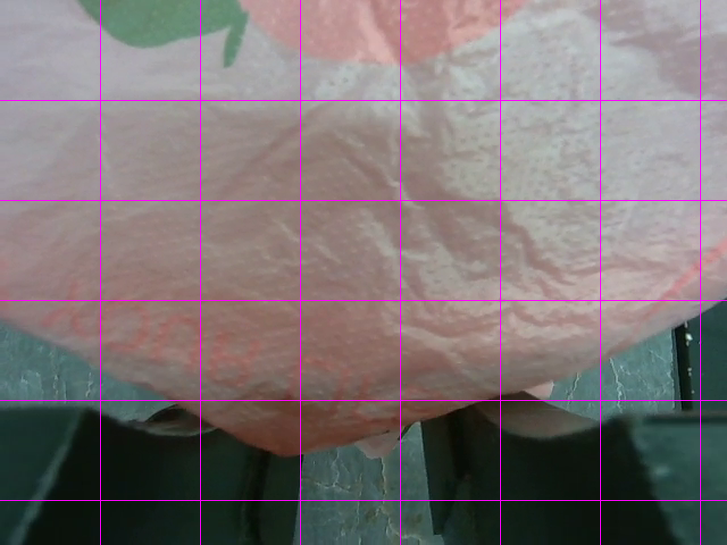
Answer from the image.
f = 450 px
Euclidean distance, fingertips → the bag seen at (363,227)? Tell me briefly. Around 9.0 cm, I'd say.
